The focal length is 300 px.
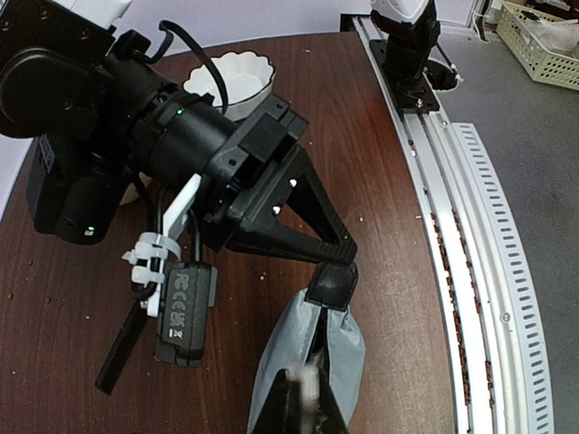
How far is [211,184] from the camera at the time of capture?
0.140 metres

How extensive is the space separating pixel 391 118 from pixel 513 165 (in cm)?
19.3

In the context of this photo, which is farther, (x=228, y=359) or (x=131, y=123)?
(x=228, y=359)

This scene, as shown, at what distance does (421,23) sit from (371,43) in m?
0.186

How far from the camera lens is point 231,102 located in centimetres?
41.7

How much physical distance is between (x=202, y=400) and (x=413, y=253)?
27.3 centimetres

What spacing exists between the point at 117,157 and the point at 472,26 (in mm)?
740

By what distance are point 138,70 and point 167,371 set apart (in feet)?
0.923

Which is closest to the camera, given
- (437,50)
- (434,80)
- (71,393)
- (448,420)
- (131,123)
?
(131,123)

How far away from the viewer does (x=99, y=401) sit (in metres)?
0.260

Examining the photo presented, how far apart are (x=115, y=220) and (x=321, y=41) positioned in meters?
0.470

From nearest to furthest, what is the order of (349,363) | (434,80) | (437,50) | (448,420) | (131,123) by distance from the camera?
(131,123) → (349,363) → (448,420) → (434,80) → (437,50)

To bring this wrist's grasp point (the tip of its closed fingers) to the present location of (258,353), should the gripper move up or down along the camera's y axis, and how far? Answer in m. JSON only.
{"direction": "down", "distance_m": 0.073}

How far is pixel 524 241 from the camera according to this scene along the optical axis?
1.007ft

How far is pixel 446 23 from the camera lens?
523 millimetres

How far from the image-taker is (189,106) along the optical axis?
0.509ft

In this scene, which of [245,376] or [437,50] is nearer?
[245,376]

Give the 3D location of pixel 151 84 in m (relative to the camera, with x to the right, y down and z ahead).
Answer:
(-0.084, -0.081, 0.148)

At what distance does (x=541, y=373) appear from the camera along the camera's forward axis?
23.9 cm

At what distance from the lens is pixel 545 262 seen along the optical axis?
29.3cm

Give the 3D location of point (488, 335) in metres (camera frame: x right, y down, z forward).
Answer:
(0.205, 0.118, 0.269)

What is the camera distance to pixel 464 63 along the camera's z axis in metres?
0.456

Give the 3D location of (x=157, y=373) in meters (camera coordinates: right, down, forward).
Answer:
(-0.149, 0.158, 0.276)

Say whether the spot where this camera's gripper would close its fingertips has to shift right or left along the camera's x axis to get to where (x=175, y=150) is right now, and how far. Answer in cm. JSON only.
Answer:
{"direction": "left", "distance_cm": 6.6}

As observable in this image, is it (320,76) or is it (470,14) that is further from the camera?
(470,14)

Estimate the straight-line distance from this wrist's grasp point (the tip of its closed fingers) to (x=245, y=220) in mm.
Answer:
87

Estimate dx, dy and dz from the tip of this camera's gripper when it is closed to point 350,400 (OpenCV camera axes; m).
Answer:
(0.035, 0.066, 0.088)
